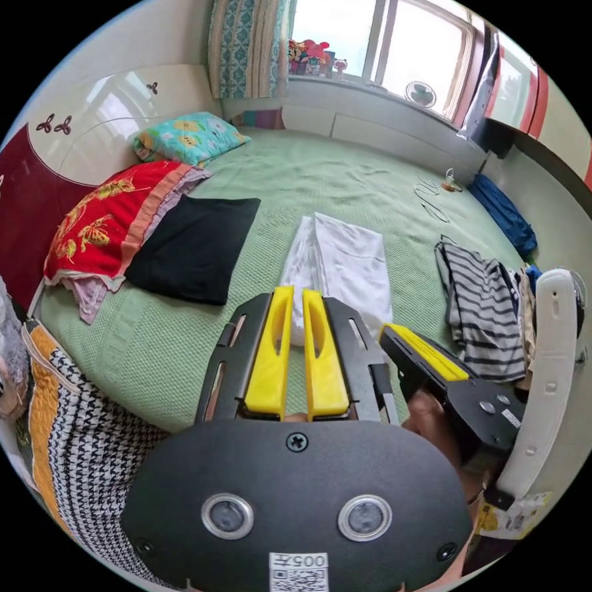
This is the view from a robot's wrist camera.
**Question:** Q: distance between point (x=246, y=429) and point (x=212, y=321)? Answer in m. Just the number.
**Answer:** 0.268

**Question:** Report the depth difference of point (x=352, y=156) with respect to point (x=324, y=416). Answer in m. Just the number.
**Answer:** 0.733

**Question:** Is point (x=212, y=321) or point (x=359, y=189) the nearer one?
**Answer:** point (x=212, y=321)

